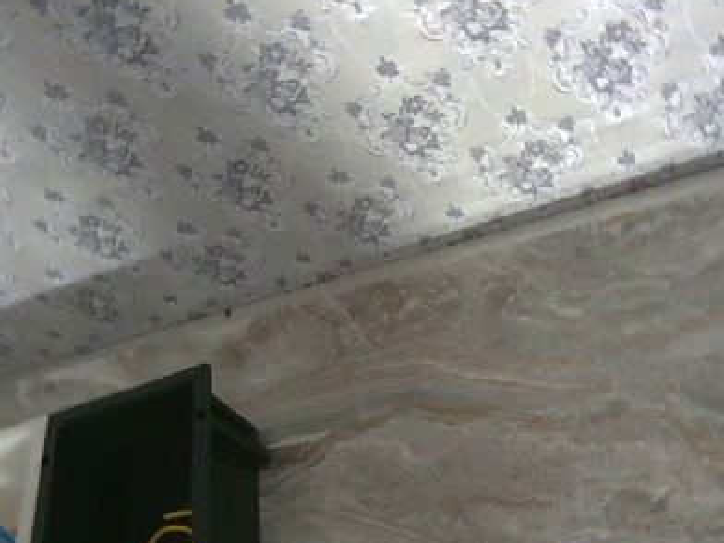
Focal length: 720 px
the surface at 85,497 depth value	45 cm
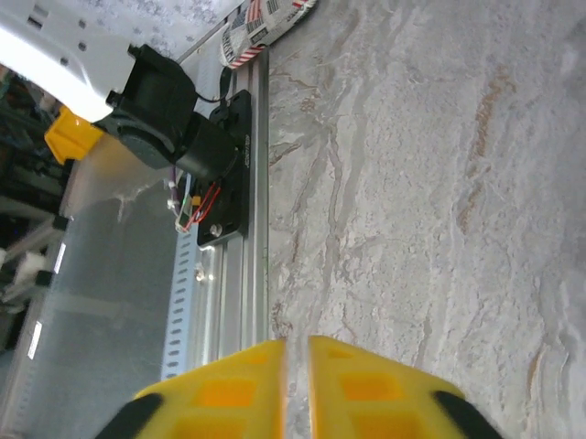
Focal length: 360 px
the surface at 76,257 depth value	64 cm
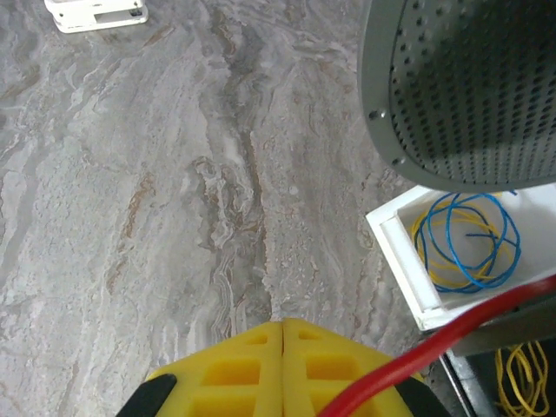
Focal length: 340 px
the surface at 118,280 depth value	31 cm
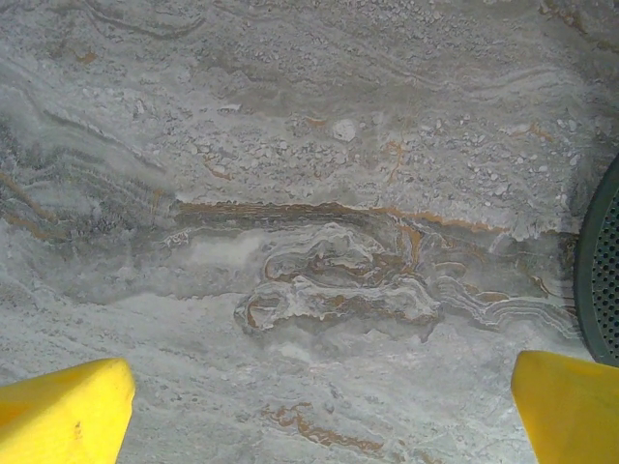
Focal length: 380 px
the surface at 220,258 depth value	19 cm
